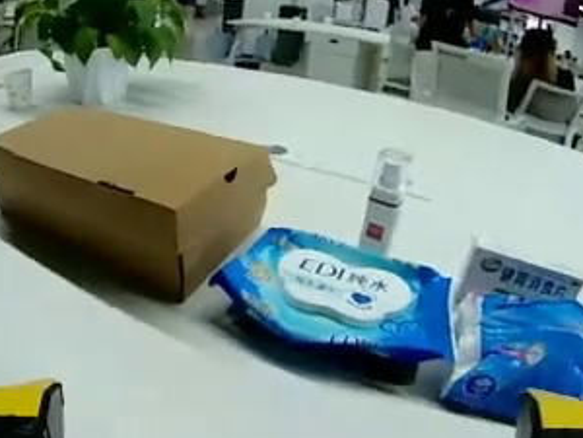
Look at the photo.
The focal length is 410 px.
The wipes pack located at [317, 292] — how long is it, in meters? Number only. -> 0.176
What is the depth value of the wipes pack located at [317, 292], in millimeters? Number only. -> 304
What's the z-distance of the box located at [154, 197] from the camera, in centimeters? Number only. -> 29.4
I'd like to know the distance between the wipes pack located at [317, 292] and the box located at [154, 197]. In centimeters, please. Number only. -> 14.1
